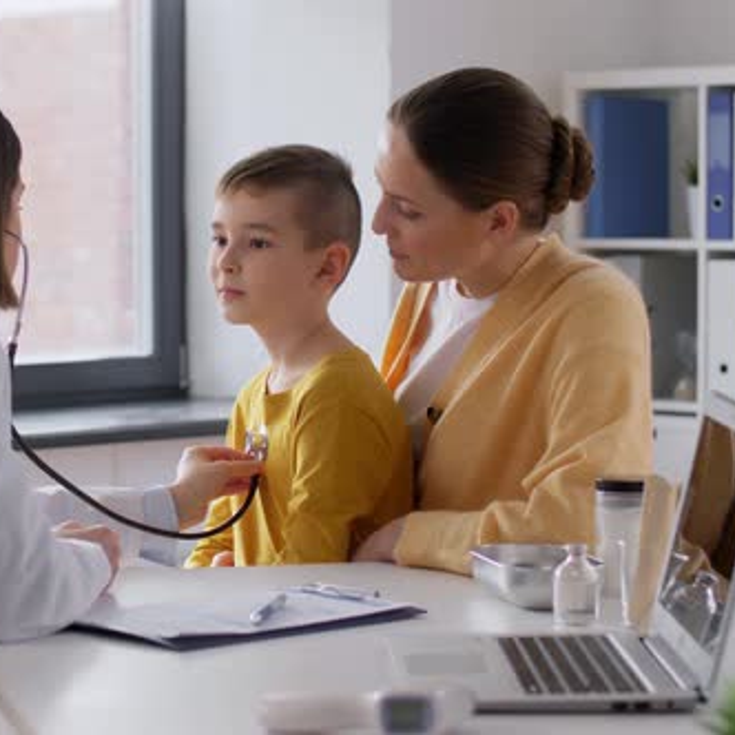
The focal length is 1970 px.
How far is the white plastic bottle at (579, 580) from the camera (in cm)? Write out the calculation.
Edges: (576, 544), (576, 626)
Real size ≈ 8.1 cm
Size in the image = 626 - 544 = 82 px
Distance from the camera = focal length · real size / size in the image = 1970 · 8.1 / 82 = 194.6 cm
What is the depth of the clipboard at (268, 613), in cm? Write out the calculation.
Edges: (70, 629), (420, 607)
Real size ≈ 34.4 cm
Size in the image = √((420 - 70)² + (629 - 607)²) = 351 px
Distance from the camera = focal length · real size / size in the image = 1970 · 34.4 / 351 = 193.1 cm
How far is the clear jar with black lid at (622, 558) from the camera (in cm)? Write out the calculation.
Edges: (641, 477), (626, 622)
Real size ≈ 14.7 cm
Size in the image = √((641 - 626)² + (622 - 477)²) = 146 px
Distance from the camera = focal length · real size / size in the image = 1970 · 14.7 / 146 = 198.3 cm
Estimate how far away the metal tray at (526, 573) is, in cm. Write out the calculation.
Edges: (471, 553), (568, 553)
Real size ≈ 10.1 cm
Size in the image = 568 - 471 = 97 px
Distance from the camera = focal length · real size / size in the image = 1970 · 10.1 / 97 = 205.1 cm
